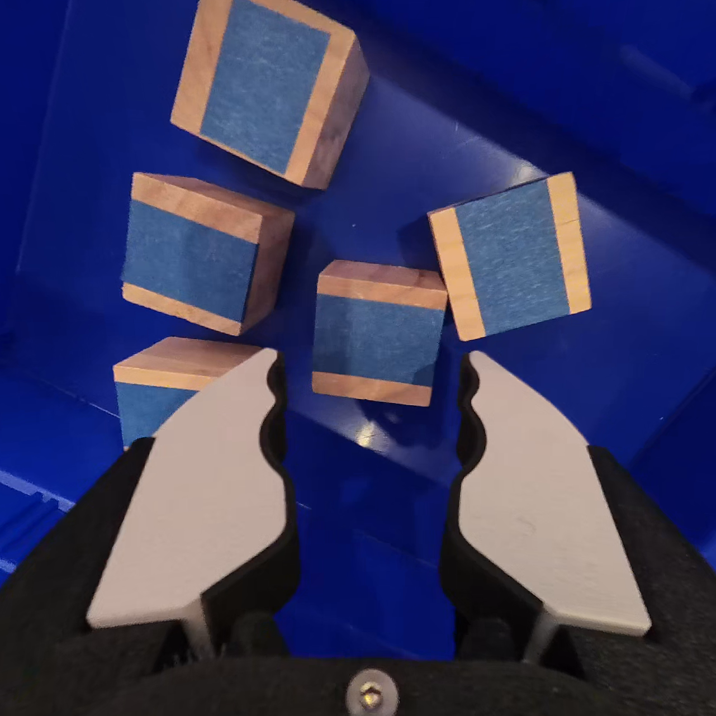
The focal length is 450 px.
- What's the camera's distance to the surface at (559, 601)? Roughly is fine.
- That's 6 cm.
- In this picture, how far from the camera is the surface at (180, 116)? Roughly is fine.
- Around 13 cm.
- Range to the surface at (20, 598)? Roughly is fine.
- About 6 cm from the camera.
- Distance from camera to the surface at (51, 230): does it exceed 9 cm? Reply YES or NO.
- YES
